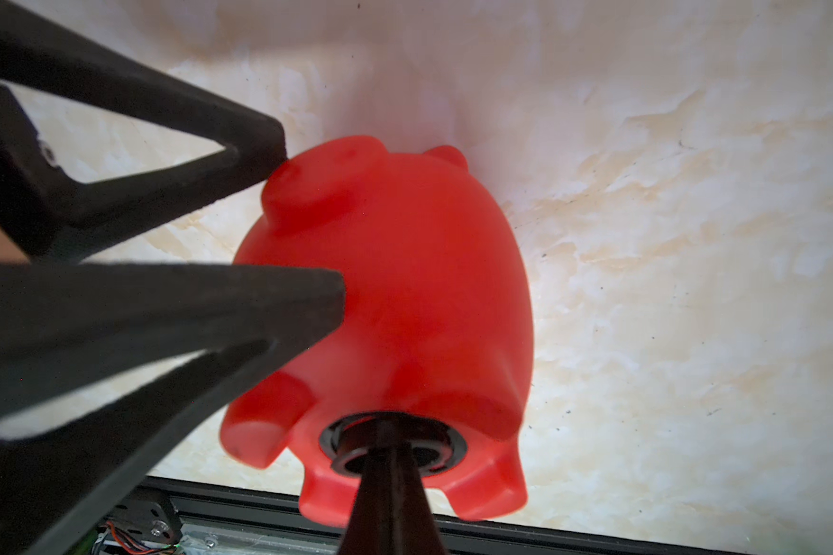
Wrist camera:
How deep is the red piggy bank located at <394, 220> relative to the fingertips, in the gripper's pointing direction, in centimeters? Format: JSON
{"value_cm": 1.4}
